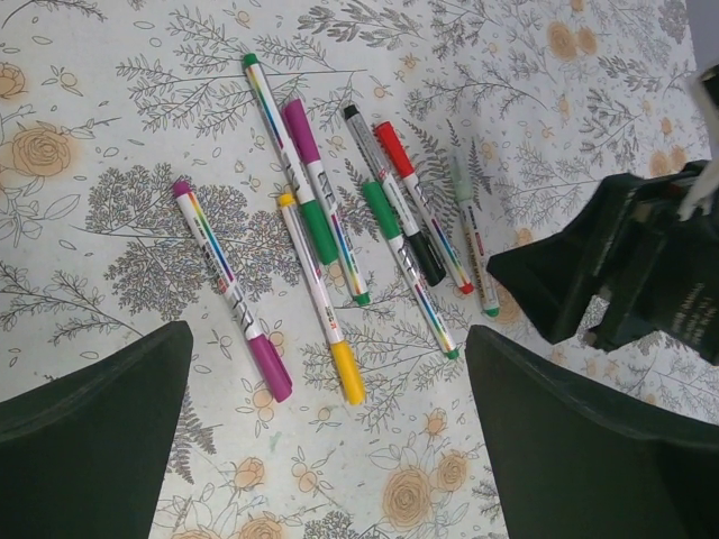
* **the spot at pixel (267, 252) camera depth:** 0.302 m
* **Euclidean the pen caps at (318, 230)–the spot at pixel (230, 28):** 0.141 m
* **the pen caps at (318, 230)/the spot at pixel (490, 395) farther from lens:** the pen caps at (318, 230)
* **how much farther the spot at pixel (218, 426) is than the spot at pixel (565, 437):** 0.186 m
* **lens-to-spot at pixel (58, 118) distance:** 0.251 m
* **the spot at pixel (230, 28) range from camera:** 0.306 m
